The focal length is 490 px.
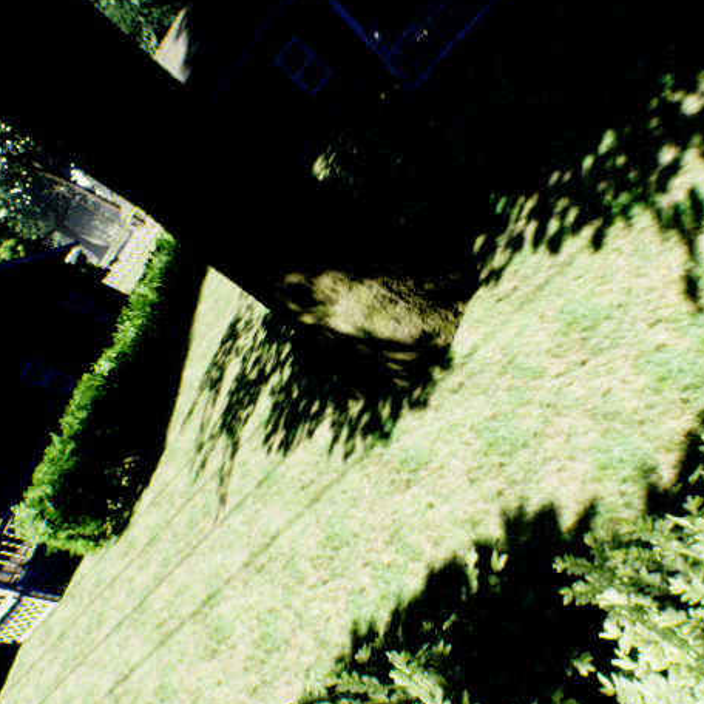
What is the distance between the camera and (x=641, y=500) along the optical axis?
371 centimetres

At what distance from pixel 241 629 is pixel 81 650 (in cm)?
643

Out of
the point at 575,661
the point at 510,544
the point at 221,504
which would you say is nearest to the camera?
the point at 575,661

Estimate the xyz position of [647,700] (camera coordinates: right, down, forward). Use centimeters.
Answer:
(162, 189, 262)

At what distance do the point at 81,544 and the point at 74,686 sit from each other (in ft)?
10.0

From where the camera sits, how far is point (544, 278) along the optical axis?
18.6 ft

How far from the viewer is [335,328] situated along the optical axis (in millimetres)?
6083

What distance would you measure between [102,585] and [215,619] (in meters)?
6.00

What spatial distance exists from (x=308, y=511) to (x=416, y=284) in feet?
11.7

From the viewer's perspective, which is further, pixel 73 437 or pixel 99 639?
pixel 73 437

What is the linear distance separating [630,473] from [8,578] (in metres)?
17.8

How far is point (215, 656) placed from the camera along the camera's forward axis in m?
7.20

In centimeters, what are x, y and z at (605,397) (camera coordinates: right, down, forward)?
(233, 41, 435)

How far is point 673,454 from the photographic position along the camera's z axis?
3.68 meters

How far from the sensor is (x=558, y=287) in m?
5.44

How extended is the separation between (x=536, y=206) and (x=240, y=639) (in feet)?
23.3

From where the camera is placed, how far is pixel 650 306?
174 inches

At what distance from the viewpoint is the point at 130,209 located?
60.0 ft

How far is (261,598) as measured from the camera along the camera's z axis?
701cm

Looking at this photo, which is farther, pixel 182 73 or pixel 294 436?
pixel 182 73

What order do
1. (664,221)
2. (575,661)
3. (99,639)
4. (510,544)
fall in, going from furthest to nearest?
(99,639) > (664,221) > (510,544) > (575,661)

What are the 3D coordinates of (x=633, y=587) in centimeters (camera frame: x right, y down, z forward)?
(162, 135, 274)

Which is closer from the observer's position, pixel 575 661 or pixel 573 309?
pixel 575 661
